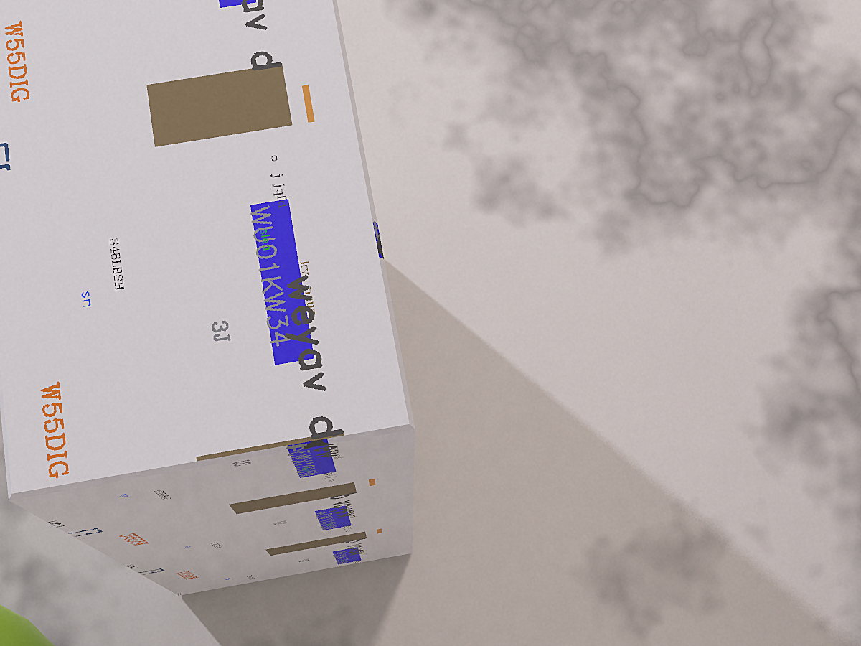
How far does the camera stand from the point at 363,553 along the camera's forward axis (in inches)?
13.61

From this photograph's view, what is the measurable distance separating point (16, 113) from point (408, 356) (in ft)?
0.574

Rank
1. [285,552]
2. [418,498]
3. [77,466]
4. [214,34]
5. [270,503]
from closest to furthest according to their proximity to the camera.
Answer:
1. [77,466]
2. [214,34]
3. [270,503]
4. [285,552]
5. [418,498]

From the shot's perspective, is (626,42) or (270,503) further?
(626,42)

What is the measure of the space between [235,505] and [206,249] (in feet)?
0.177

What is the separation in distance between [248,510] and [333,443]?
5.1 cm

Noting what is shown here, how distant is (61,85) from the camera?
0.226m

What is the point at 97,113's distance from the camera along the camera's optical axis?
0.225 metres

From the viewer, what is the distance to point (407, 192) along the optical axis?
15.57 inches

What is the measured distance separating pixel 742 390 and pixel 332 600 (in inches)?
5.16

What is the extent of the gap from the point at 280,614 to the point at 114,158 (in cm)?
17.4

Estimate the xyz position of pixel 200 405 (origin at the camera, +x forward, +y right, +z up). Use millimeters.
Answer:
(210, -37, -13)

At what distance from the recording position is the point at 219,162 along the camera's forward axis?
222mm

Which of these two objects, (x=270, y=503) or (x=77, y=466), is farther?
(x=270, y=503)

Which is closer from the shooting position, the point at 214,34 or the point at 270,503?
the point at 214,34

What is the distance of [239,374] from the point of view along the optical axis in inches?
8.34

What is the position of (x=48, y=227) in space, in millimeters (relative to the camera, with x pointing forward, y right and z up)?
(219, -63, 16)

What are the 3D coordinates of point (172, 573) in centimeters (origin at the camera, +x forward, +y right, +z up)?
(31.6, -6.2, -6.0)

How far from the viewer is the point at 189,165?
222 millimetres

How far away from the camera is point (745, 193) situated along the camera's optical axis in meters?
0.397

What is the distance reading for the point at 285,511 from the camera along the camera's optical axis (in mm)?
262

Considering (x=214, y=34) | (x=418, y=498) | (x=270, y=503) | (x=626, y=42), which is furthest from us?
(x=626, y=42)

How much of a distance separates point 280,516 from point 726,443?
0.517ft
